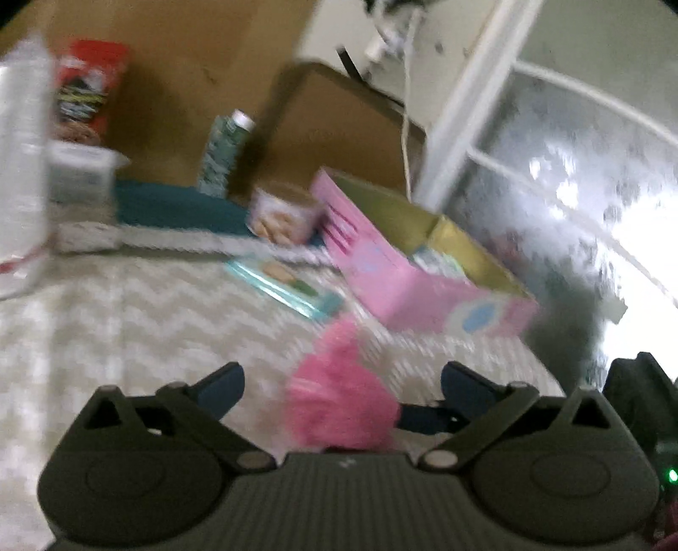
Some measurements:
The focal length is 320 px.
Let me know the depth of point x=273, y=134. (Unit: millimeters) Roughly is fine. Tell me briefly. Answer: Estimated at 478mm.
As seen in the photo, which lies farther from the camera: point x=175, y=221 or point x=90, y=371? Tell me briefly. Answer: My answer is point x=175, y=221.
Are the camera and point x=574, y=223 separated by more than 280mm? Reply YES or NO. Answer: YES
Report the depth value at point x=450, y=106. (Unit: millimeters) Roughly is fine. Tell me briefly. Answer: Close to 634mm.
